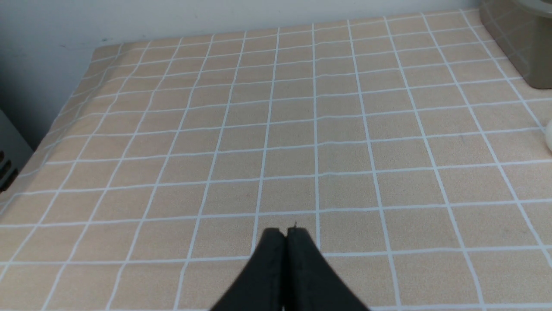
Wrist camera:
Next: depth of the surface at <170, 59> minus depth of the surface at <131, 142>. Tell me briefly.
11.1 cm farther.
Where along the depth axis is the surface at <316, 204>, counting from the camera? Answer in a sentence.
I'd estimate 28.2 cm.
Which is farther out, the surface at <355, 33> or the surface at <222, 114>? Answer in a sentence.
It would be the surface at <355, 33>.
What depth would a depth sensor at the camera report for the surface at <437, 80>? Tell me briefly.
Approximately 37.7 cm.
